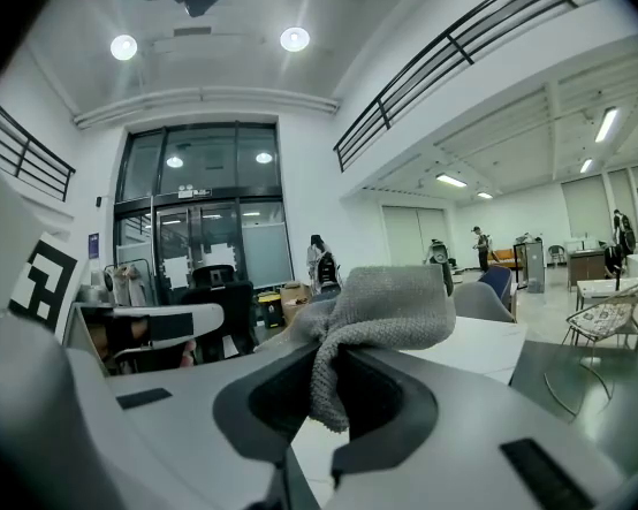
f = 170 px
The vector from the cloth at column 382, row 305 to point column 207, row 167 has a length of 4.16 m.
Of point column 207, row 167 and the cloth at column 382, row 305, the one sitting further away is point column 207, row 167.
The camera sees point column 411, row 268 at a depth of 0.10 m.
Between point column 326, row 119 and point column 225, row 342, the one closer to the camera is point column 225, row 342.
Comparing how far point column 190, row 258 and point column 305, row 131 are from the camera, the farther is point column 305, row 131.
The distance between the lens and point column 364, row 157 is 2.71 m.
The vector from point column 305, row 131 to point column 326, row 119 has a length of 0.79 m.
